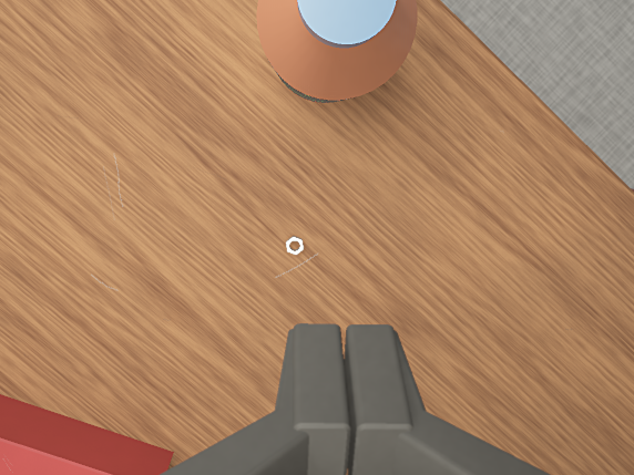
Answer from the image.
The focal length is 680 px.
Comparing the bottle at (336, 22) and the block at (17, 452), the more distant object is the block.
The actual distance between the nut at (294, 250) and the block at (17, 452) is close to 0.193 m.
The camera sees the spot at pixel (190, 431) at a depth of 0.425 m.
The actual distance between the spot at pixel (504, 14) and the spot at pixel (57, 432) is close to 1.143 m.
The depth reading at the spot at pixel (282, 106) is 0.389 m.
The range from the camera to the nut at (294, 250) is 0.401 m.
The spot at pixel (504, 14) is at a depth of 1.274 m.
